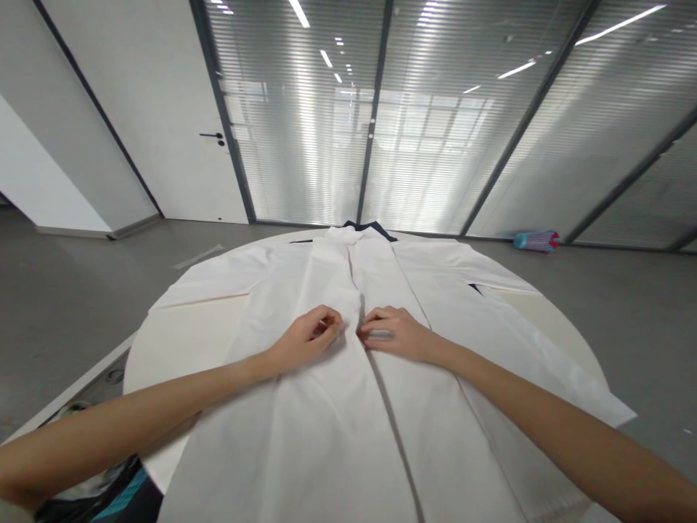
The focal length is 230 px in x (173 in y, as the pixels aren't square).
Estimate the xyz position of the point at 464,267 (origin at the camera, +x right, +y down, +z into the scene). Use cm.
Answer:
(29.4, 2.2, 58.4)

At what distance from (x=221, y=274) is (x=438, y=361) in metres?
0.484

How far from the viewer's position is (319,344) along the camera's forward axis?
31.0 centimetres

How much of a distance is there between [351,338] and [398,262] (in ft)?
1.056

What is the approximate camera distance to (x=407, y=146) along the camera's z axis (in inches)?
244.38

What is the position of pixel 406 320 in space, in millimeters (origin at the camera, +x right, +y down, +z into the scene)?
(83, 113, 328)

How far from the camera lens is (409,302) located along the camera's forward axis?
1.487 ft

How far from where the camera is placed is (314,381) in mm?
303

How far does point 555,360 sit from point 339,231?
0.567 metres

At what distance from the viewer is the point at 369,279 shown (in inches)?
20.09

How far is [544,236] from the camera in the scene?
7.322 feet

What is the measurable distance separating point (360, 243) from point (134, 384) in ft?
1.768

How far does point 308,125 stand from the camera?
10.887ft

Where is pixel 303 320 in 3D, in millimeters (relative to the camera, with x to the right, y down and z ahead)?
(-64, 110, 322)

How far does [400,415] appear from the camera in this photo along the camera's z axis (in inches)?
10.91

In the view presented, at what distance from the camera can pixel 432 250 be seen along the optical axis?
2.101ft
